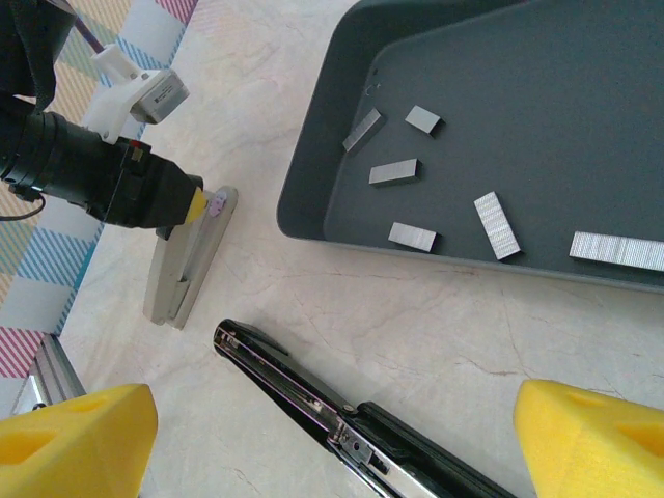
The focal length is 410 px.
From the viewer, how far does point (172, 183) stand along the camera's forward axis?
1.099 ft

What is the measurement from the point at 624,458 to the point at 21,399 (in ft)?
2.789

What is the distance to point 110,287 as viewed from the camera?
56.7 centimetres

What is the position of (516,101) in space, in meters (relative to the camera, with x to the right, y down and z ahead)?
(0.108, -0.085, 0.232)

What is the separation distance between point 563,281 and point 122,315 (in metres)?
0.495

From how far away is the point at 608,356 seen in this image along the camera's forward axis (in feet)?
0.560

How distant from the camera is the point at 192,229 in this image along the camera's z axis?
1.278 feet

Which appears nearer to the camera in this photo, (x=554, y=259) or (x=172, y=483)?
(x=554, y=259)

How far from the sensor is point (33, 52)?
235 millimetres

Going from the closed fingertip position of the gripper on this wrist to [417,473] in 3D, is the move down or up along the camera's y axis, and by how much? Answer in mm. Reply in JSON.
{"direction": "down", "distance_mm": 68}

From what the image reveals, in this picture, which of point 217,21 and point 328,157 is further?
point 217,21

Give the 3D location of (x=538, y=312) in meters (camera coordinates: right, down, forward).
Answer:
(0.101, 0.030, 0.194)

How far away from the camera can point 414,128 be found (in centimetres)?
27.7

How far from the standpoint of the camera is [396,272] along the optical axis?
0.256m

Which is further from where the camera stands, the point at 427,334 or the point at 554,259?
the point at 427,334

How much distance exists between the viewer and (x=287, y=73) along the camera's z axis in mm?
417

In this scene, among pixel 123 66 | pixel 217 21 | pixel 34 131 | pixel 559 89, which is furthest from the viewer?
pixel 217 21

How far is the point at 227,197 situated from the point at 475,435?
1.002 ft

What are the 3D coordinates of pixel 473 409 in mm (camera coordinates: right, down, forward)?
(73, 79, 201)

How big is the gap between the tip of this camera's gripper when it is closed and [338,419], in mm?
141

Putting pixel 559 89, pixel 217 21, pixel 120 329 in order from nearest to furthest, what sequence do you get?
pixel 559 89 → pixel 120 329 → pixel 217 21

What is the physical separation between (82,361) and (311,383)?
1.497 feet

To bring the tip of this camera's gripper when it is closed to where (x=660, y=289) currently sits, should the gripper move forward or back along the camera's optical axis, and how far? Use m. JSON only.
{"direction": "forward", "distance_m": 0.052}

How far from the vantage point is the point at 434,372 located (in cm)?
22.0

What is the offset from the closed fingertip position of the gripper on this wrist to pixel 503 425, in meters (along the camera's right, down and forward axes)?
(0.081, 0.047, 0.097)

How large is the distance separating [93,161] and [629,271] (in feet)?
1.095

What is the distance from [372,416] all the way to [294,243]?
152 mm
